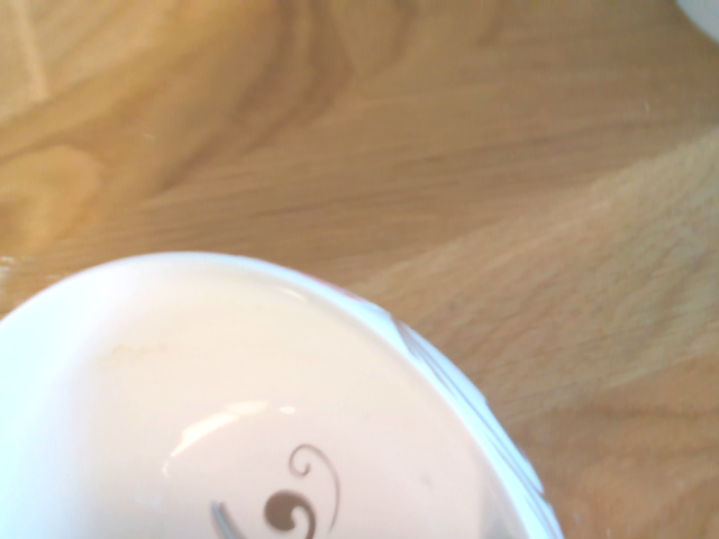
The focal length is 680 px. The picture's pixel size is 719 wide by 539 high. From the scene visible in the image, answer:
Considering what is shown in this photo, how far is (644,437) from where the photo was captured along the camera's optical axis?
15.8 centimetres

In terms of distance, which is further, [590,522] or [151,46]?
[151,46]

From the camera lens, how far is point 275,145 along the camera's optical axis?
0.199m

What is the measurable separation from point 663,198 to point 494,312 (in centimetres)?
4.9

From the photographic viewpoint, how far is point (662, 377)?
15.9cm

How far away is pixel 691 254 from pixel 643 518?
6.2cm

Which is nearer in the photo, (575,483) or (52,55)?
(575,483)

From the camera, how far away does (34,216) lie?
0.215 metres

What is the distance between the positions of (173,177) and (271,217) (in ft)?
0.113

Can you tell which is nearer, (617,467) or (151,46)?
(617,467)

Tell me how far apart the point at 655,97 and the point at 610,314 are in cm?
5.6

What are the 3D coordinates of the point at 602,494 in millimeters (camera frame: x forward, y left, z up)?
(158, -56, -53)

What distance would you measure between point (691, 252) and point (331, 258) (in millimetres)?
90

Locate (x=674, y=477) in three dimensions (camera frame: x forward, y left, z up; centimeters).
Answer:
(15.5, -7.1, -4.8)

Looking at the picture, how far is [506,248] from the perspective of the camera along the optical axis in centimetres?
17.5

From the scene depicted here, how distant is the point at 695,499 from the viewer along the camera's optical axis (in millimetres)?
153

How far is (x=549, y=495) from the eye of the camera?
161mm

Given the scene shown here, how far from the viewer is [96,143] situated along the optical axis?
214 mm

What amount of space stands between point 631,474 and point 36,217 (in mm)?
184

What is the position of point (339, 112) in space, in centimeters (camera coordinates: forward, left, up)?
(19.5, 0.6, 4.3)

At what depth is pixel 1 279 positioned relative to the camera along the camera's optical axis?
0.213 metres
